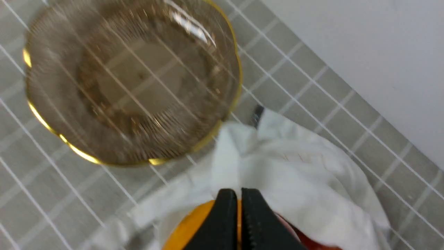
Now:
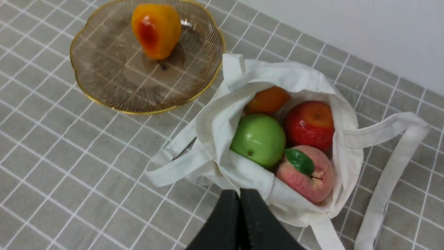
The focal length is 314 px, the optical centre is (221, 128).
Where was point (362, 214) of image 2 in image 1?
on the gripper
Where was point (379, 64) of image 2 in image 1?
out of view
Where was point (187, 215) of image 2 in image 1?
out of view
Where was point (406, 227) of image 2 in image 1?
on the gripper
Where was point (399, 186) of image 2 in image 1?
out of view
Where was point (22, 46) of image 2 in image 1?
out of view
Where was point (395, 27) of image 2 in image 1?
out of view
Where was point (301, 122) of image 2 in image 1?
out of view
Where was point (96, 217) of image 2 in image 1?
out of view
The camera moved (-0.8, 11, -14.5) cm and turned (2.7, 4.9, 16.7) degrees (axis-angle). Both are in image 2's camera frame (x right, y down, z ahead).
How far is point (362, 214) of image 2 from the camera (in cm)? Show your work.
Match in image 1: it moves with the camera, so can't triangulate
Estimated depth: about 11.5 cm
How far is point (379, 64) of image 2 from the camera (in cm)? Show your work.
Match in image 1: out of view, so can't triangulate
Estimated depth: about 54.8 cm
